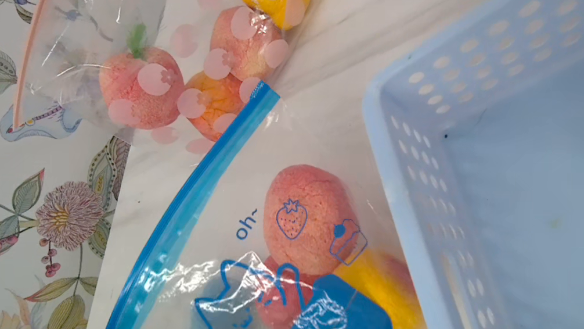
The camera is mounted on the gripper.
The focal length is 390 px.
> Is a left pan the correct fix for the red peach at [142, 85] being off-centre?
yes
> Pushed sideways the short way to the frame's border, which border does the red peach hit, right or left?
left
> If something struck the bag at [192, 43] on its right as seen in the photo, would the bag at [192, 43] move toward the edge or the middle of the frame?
the edge
